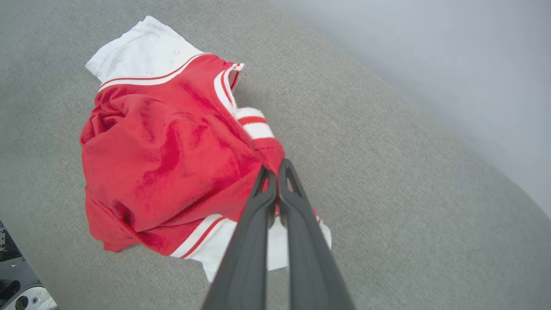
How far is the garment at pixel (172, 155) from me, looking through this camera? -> 173 mm
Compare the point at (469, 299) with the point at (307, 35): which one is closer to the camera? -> the point at (469, 299)
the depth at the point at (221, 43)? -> 316 mm
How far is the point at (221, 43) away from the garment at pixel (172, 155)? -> 222 mm
